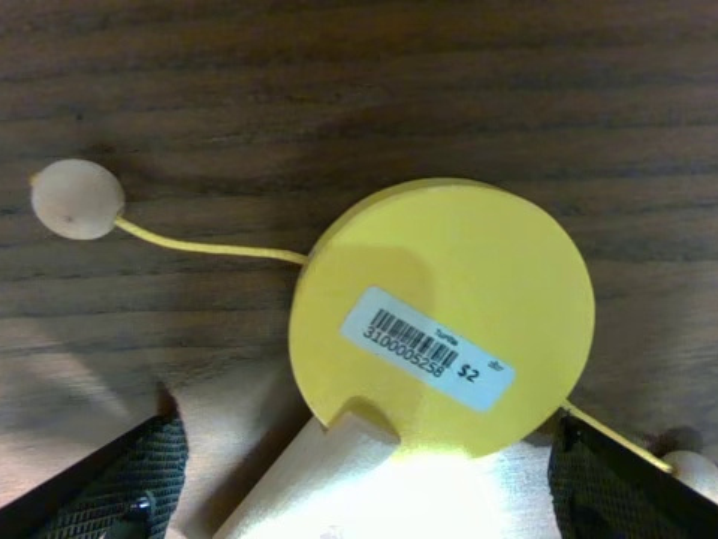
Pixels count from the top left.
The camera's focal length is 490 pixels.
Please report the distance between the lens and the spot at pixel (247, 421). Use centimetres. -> 9.4 cm
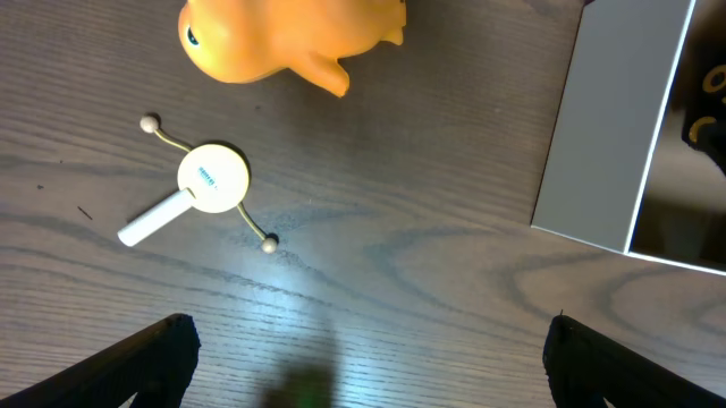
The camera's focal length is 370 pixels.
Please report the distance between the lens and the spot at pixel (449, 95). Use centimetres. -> 29.2 cm
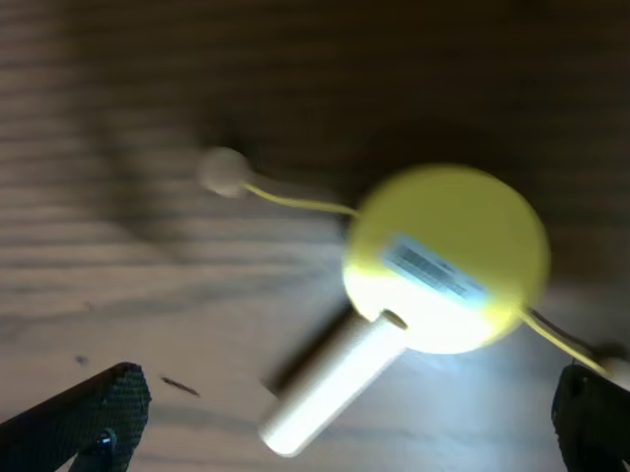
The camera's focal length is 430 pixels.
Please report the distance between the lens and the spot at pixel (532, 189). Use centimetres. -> 10.3 cm
